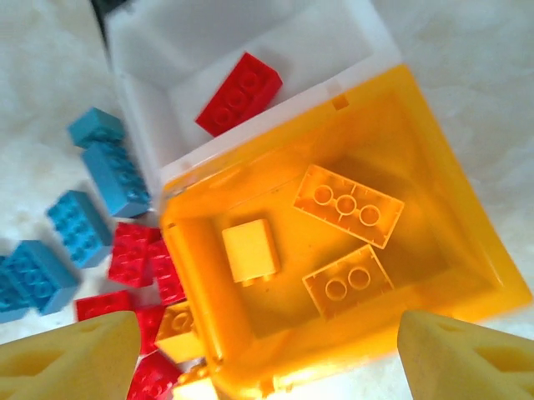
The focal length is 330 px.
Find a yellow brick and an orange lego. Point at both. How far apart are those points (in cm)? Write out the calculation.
Yellow brick: pixel (177, 339), depth ≈ 22.9 cm
Orange lego: pixel (365, 212), depth ≈ 20.7 cm
Gap across the image ≈ 15.4 cm
Depth gap = 22.9 - 20.7 = 2.2 cm
Total distance = √(gap across the image² + depth gap²) = √(15.4² + 2.2²) = 15.6 cm
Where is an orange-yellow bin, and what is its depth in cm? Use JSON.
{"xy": [377, 137], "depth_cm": 21.5}
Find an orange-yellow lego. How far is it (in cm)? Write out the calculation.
Pixel: (356, 278)
Edge pixels: (313, 300), (381, 266)
Size in pixels = √((381 - 313)² + (300 - 266)²) = 76 px
Real size ≈ 4.7 cm
Depth = focal length × real size / size in pixels = 330 × 4.7 / 76 = 20.4 cm
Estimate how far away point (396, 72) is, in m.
0.155
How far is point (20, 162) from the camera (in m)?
0.330
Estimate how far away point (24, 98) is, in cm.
33.7
